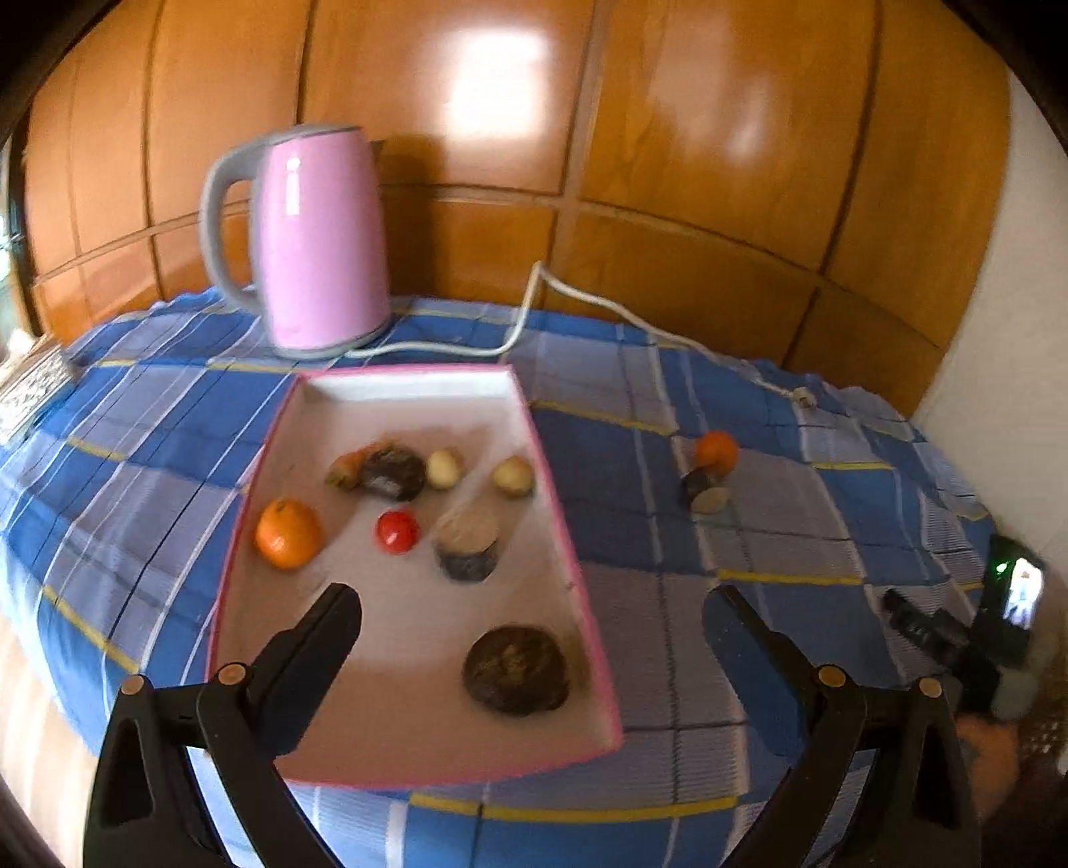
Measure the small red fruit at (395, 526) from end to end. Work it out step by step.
Real size ≈ 2.4 cm
Endpoints: (393, 510), (400, 554)
Apparent size = √((400 − 393)² + (554 − 510)²) = 45 px
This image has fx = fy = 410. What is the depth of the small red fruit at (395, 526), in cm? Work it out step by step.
Depth = focal length × real size / apparent size = 410 × 2.4 / 45 = 21.9 cm
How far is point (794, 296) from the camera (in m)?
0.458
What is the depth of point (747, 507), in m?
0.302
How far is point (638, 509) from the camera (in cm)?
28.3
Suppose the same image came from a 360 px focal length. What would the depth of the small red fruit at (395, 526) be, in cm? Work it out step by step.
Depth = focal length × real size / apparent size = 360 × 2.4 / 45 = 19.2 cm
